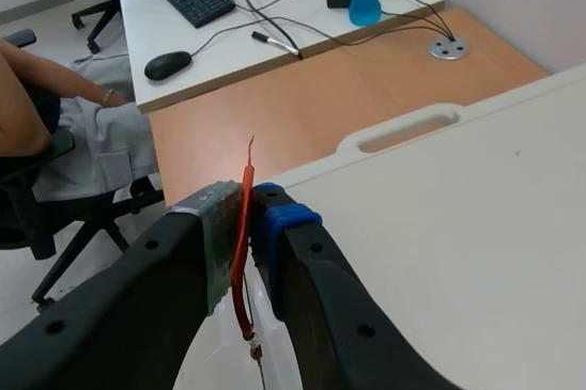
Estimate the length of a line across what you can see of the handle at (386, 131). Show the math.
Actual size ~ 13.3 cm
Edges: (337, 148), (463, 107)
Size in pixels = sqrt((463 - 337)**2 + (148 - 107)**2) = 133 px
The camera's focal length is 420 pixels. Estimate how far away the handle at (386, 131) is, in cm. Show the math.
Distance from the camera = focal length * actual size / size in pixels = 420 * 13.3 / 133 = 42.0 cm
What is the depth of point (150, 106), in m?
0.838
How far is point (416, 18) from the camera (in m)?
0.874
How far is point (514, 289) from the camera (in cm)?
29.5
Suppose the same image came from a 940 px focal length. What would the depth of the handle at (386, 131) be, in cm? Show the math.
Distance from the camera = focal length * actual size / size in pixels = 940 * 13.3 / 133 = 94.0 cm
